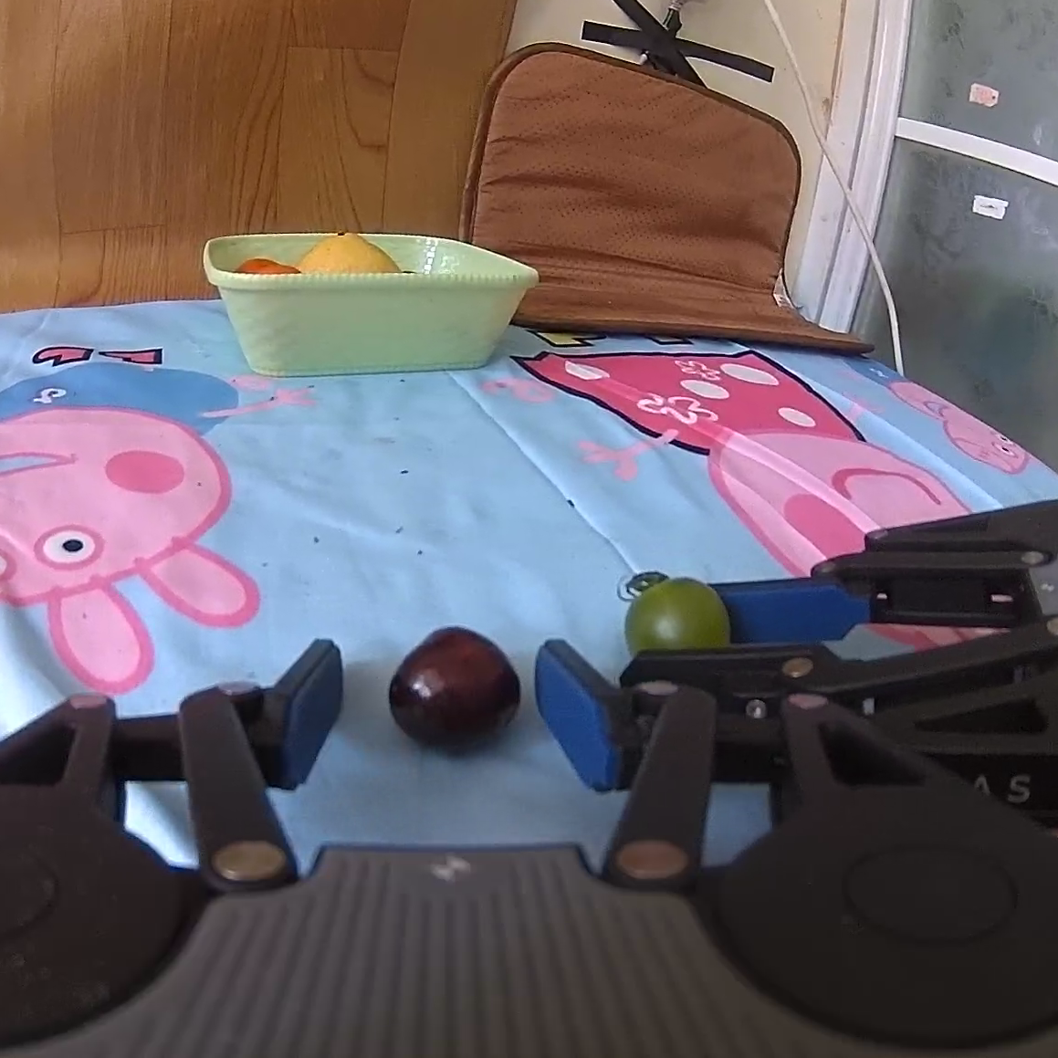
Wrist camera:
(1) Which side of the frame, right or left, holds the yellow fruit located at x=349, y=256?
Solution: left
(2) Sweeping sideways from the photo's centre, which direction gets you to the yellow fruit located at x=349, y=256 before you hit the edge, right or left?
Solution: left
